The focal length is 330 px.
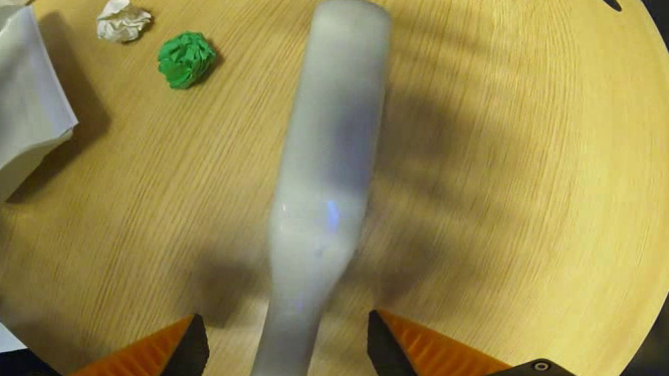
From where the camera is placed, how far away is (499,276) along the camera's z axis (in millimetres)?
149

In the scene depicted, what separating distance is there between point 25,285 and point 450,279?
26.9 cm

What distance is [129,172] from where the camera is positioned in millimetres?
150

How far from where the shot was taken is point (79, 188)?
147 millimetres

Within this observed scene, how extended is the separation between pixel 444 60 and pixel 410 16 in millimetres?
37

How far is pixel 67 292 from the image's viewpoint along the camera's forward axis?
13.8 centimetres

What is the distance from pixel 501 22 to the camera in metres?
0.163

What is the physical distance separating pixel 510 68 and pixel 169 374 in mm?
235

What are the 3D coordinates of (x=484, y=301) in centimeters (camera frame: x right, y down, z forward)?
(8.2, 6.6, 14.7)

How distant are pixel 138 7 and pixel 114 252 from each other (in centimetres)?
18.6

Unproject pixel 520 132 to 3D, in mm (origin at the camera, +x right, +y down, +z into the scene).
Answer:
(106, -34, 157)

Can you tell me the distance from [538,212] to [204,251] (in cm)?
18.0

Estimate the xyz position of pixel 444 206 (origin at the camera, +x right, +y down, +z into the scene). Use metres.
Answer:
(0.054, 0.010, 0.151)

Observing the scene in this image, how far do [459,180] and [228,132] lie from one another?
0.119 meters

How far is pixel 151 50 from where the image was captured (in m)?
0.159

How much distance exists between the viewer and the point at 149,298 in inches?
5.61

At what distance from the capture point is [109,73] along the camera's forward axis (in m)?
0.156

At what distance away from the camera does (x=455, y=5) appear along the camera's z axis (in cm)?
16.4
